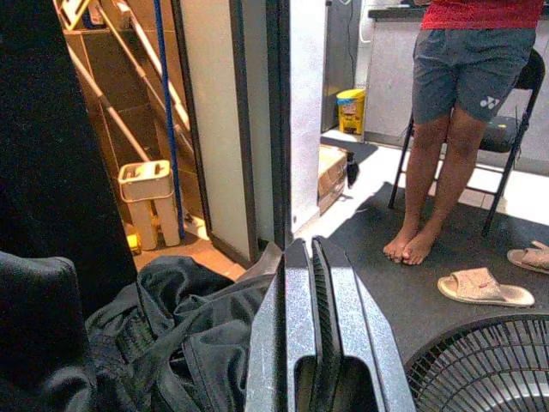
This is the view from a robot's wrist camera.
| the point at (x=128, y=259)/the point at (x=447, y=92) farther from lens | the point at (x=447, y=92) |
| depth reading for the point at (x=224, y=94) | 98.5 cm |
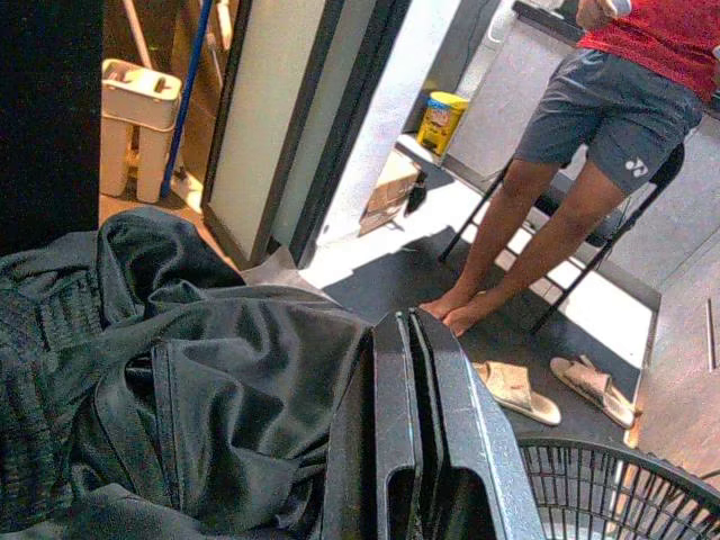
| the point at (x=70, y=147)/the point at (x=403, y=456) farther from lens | the point at (x=70, y=147) |
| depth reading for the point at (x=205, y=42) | 117.5 cm |
